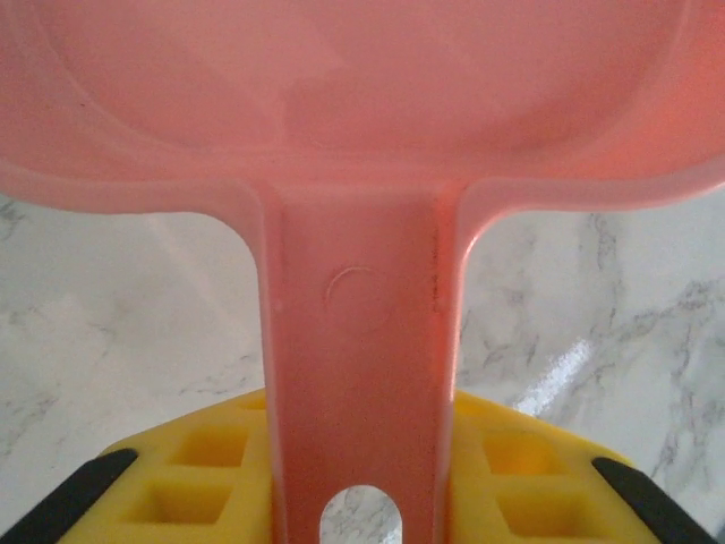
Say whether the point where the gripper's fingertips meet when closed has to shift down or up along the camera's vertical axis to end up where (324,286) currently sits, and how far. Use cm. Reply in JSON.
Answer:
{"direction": "up", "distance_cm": 2.8}

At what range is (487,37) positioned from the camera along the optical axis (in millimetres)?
84

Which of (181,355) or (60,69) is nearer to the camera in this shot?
(60,69)

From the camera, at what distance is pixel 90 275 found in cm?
20.1

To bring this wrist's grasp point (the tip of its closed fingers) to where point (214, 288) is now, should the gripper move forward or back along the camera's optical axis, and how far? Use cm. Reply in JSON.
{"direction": "forward", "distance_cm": 11.4}

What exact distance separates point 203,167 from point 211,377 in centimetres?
14.3

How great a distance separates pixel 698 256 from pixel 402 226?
28.0 centimetres

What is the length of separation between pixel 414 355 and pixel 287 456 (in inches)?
0.93

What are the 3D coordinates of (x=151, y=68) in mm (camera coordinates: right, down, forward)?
(-41, -39, 85)

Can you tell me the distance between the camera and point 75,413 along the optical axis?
7.53 inches

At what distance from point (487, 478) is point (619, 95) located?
0.240ft

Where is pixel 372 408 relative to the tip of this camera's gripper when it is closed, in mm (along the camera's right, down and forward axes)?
(1, -10, -32)

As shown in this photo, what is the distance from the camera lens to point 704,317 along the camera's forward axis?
0.833 ft

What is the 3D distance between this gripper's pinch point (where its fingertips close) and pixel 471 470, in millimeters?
33

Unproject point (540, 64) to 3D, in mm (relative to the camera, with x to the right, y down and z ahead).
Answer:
(35, -40, 85)

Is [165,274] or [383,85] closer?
[383,85]

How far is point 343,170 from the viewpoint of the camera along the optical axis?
80 mm

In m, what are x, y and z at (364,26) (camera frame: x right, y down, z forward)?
(0.001, -0.047, 0.084)

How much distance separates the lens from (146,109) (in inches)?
3.43

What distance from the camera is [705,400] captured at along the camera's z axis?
0.245 m

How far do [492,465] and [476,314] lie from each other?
0.542ft

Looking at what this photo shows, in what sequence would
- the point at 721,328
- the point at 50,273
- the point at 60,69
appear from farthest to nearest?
1. the point at 721,328
2. the point at 50,273
3. the point at 60,69

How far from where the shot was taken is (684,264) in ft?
0.844

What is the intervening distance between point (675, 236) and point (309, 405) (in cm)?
27.8

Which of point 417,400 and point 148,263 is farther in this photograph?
point 148,263

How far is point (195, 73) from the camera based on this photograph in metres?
0.086

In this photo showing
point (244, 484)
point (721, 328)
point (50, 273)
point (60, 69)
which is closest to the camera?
point (244, 484)
